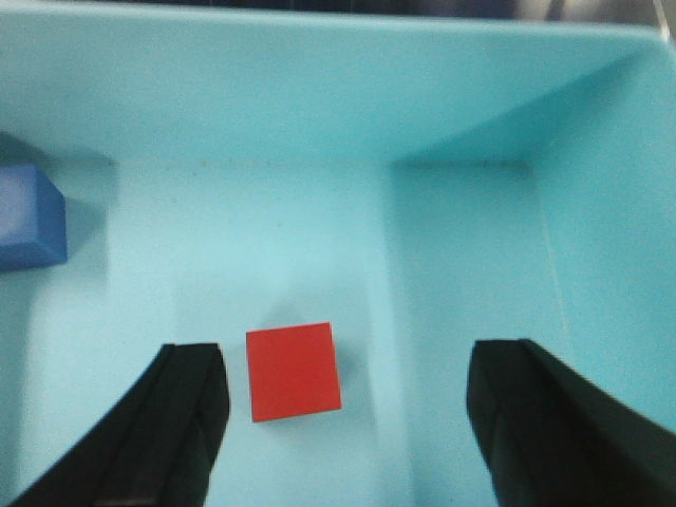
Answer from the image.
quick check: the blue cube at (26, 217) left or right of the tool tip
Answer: left
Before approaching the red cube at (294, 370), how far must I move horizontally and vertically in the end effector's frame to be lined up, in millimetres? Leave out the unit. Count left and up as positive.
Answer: [17, -53]
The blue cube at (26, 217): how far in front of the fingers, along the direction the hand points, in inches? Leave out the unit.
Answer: 4.1
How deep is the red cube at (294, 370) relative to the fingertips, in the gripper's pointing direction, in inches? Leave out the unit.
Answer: 2.9
